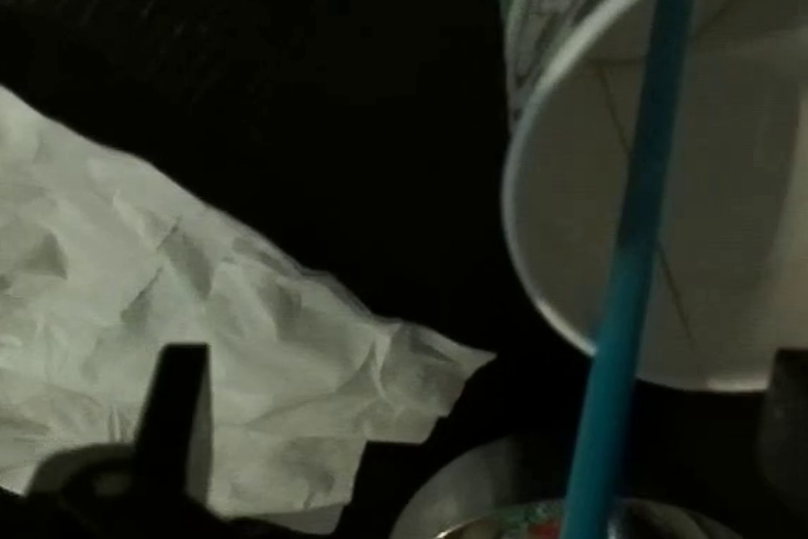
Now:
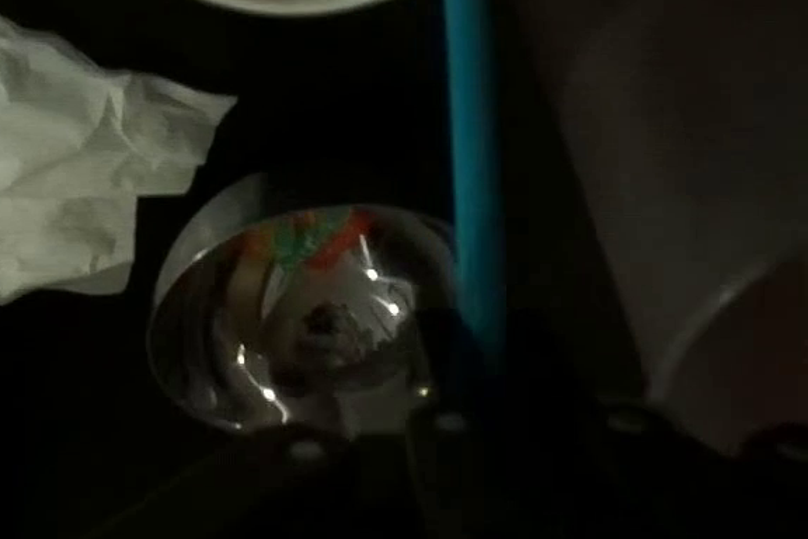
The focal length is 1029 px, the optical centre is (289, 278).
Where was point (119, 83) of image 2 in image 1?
[388, 331]
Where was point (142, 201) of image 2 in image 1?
[371, 445]
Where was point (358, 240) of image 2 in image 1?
[606, 523]
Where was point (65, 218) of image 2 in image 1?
[290, 452]
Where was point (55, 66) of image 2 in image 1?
[327, 307]
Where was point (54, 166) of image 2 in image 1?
[302, 404]
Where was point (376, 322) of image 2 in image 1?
out of view
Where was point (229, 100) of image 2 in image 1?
[487, 356]
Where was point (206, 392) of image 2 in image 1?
out of view
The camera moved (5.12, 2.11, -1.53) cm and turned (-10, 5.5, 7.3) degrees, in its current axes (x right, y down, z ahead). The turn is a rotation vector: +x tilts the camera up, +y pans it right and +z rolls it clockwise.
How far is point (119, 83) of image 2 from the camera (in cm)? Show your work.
Match in image 1: (388, 331)
Lens distortion: small
Corrected for the turn = (388, 331) rotated by (10, -5.5, -7.3) degrees = (284, 144)
Shift in x = 284 - 119 = 165 px
Pixels from centre = 284 - 289 = -5 px
Depth = (focal length * move right - pixels from centre * move ahead) / shift = (1029 * 5.12 - (-5) * (-1.53)) / 165 = (5268.48 - 7.65) / 165 = 5260.83 / 165 = 31.9 cm
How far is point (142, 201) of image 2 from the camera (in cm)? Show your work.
Match in image 1: (371, 445)
Lens distortion: small
Corrected for the turn = (371, 445) rotated by (10, -5.5, -7.3) degrees = (281, 259)
Shift in x = 281 - 142 = 139 px
Pixels from centre = 281 - 289 = -8 px
Depth = (focal length * move right - pixels from centre * move ahead) / shift = (1029 * 5.12 - (-8) * (-1.53)) / 139 = (5268.48 - 12.24) / 139 = 5256.24 / 139 = 37.8 cm
